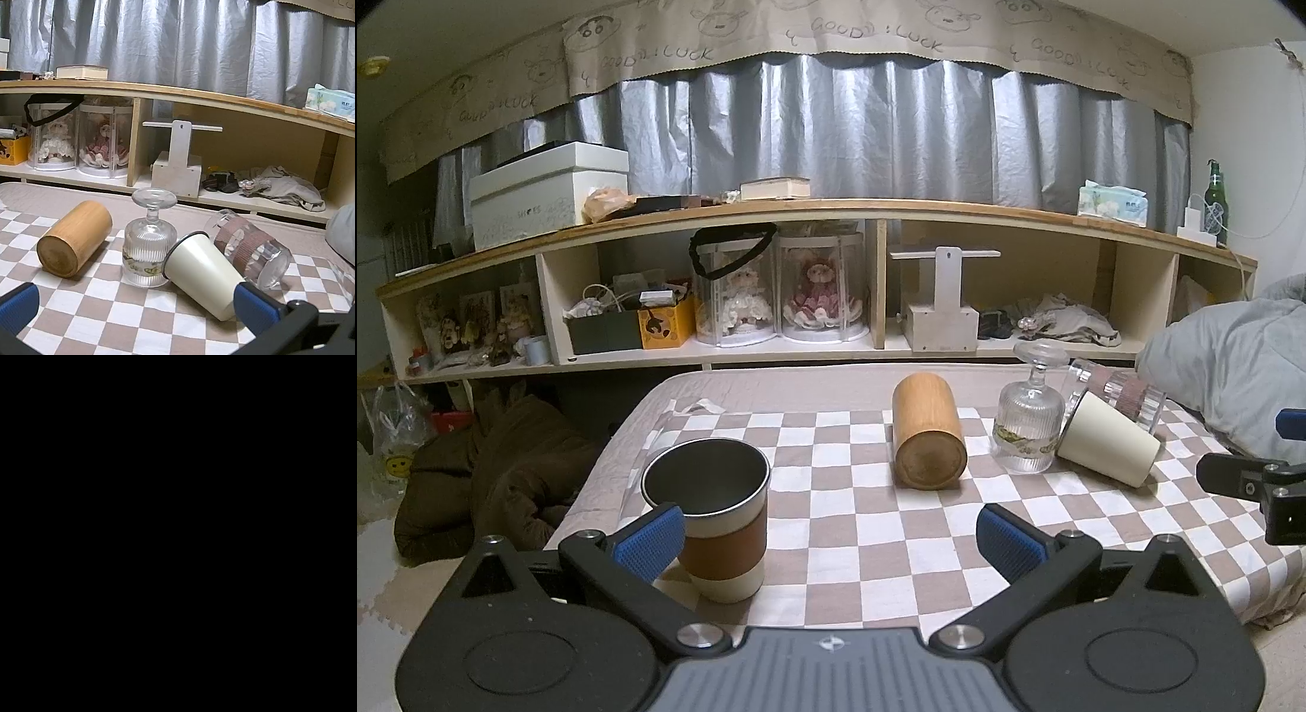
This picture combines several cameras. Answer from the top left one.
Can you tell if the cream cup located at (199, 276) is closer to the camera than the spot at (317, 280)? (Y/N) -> Y
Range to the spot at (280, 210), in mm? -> ~840 mm
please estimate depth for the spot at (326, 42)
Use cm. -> ~99.3 cm
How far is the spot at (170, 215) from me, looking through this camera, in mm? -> ~736 mm
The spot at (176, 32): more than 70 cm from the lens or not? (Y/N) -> Y
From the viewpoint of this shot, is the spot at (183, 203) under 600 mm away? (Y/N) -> N
